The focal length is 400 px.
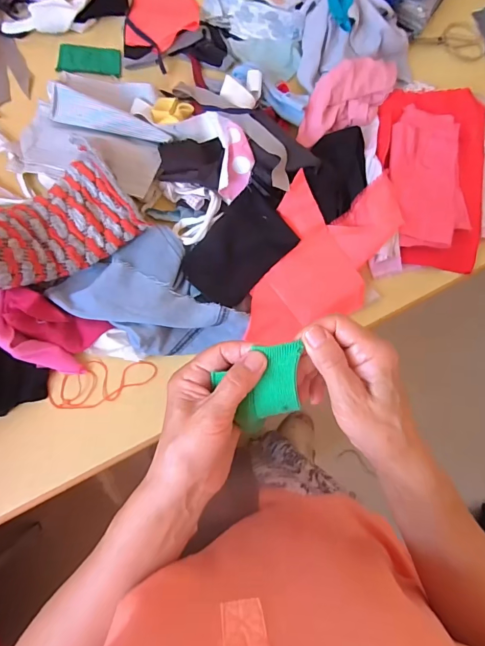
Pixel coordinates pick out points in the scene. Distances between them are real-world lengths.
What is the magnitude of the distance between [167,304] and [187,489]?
1.132 feet

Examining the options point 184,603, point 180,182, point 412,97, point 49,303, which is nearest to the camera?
point 184,603

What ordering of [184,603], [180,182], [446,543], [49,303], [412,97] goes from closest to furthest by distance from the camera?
[184,603] < [446,543] < [49,303] < [180,182] < [412,97]

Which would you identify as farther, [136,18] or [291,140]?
[136,18]

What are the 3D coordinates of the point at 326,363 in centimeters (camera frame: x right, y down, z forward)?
(5.6, 2.6, 26.5)

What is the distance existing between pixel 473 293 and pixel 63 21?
1.66 m

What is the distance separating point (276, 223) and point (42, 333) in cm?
38.0

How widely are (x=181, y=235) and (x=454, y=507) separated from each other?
1.634 ft

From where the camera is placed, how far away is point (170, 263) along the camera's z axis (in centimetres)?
60.2

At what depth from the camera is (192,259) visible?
61.5cm

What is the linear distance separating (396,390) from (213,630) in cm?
17.3

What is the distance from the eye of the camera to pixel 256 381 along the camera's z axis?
277 millimetres

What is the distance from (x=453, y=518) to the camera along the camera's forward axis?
0.907ft

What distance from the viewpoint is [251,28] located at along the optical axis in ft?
2.33

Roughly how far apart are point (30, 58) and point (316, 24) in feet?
1.61

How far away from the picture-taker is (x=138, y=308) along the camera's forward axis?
22.25 inches

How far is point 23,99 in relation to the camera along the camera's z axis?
2.161 ft

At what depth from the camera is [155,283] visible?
0.59 metres

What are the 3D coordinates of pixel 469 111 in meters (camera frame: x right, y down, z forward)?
(0.413, -0.385, 0.688)

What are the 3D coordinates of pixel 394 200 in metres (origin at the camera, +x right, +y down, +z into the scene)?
(0.247, -0.199, 0.626)

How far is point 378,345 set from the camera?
26.4 centimetres

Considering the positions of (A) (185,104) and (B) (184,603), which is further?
(A) (185,104)

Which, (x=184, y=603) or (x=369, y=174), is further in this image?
(x=369, y=174)
